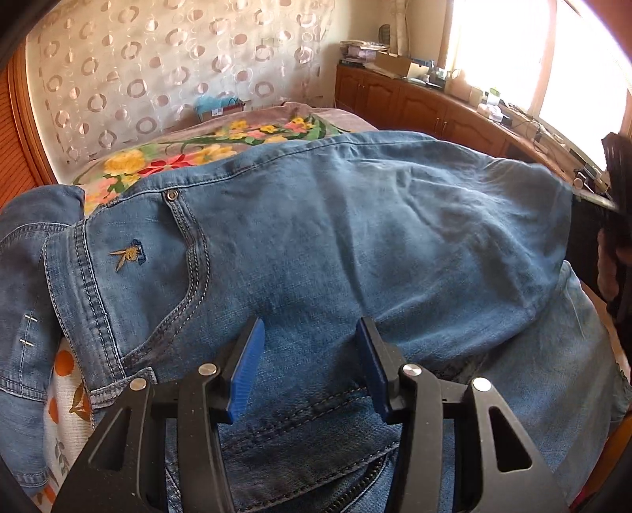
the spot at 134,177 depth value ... 66.2 centimetres
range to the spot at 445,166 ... 22.6 centimetres
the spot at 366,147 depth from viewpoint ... 23.3 centimetres
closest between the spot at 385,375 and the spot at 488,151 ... The spot at 385,375
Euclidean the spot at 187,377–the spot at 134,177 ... 90.4 centimetres
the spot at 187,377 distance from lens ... 6.9 centimetres
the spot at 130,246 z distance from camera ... 13.2 centimetres
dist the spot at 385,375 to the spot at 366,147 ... 23.2 centimetres
